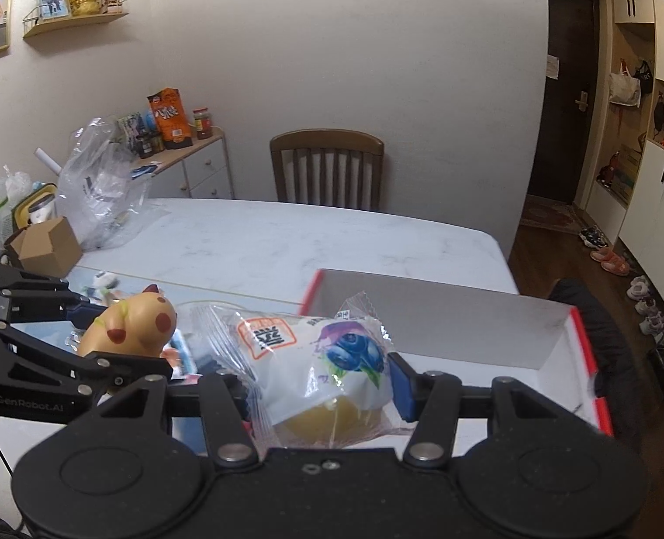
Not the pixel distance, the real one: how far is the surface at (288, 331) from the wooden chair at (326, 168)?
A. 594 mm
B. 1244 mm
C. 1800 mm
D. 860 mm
B
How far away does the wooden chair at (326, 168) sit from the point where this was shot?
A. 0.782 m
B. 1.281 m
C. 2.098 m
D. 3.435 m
B
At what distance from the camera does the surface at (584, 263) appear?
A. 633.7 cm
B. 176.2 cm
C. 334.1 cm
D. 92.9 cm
B
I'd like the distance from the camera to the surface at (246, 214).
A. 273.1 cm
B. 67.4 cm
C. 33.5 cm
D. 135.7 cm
B
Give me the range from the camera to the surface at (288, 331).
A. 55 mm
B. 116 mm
B
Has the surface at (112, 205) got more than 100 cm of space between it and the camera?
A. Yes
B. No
B
